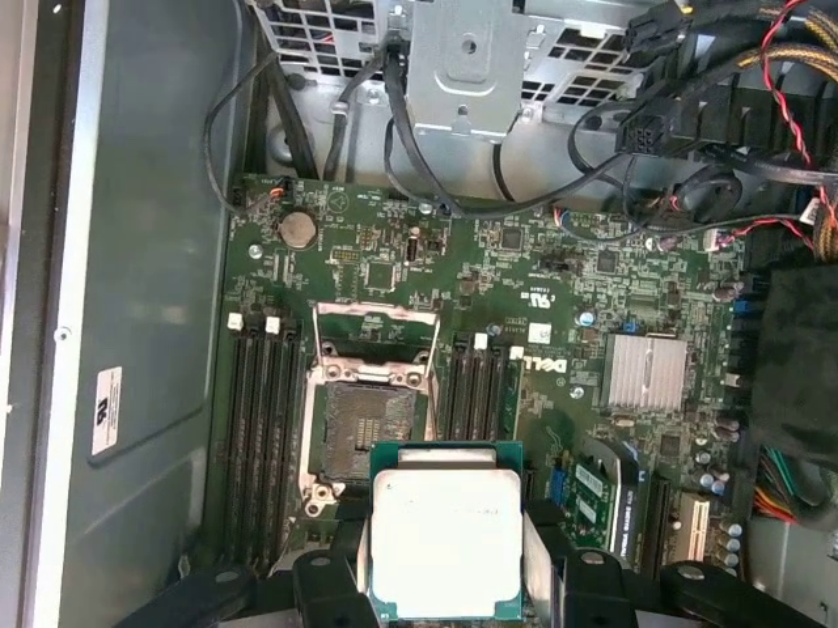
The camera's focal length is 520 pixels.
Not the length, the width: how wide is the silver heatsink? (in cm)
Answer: The span of the silver heatsink from edge to edge is 4.8 cm.
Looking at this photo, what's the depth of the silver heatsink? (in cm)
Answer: The silver heatsink has a depth from the camera of 30.4 cm.
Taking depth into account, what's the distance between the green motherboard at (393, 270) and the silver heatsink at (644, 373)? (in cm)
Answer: Measured point to point, the green motherboard and the silver heatsink are 16.0 cm apart.
